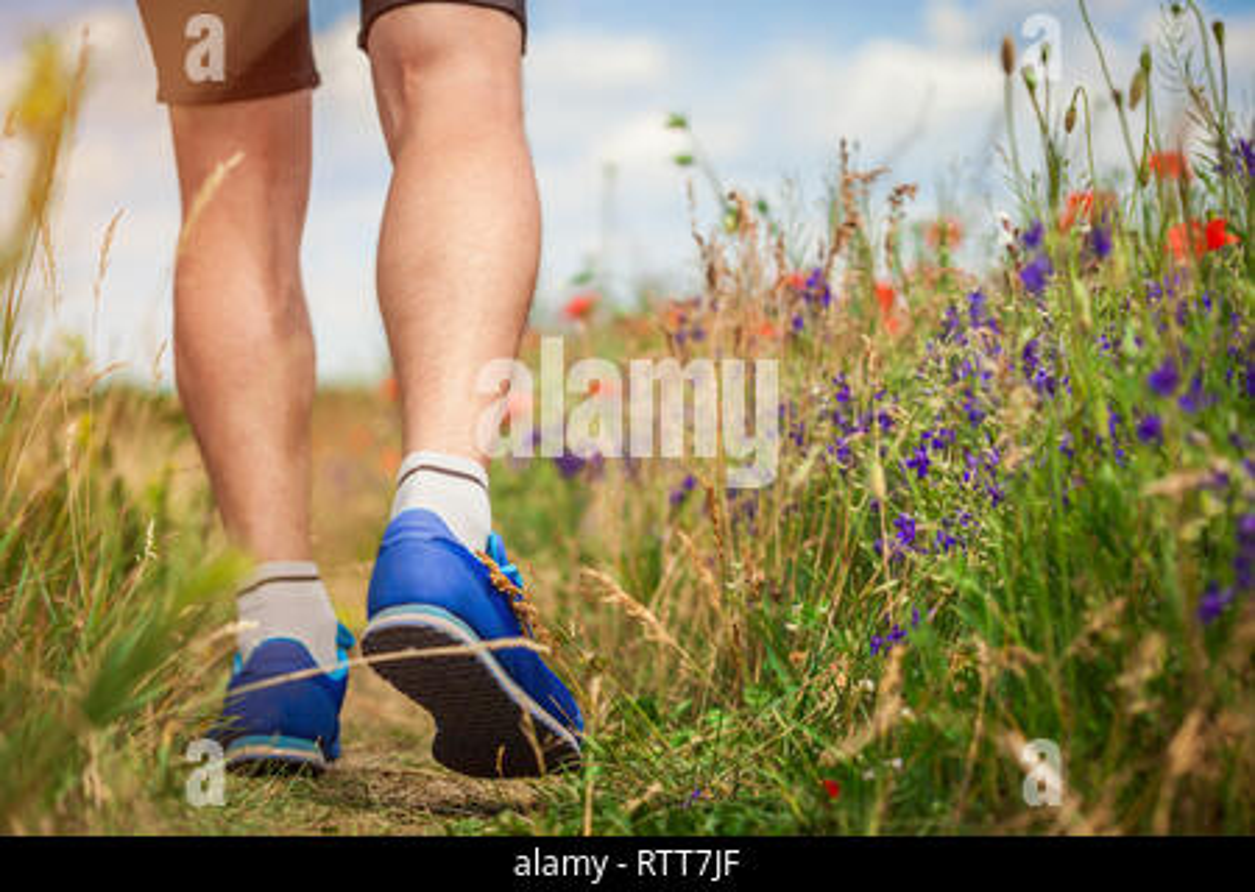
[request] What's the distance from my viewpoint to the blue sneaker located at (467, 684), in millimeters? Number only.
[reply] 1153
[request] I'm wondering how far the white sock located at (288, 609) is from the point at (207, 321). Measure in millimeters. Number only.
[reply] 244
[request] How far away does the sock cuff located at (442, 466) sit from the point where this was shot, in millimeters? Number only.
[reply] 1191
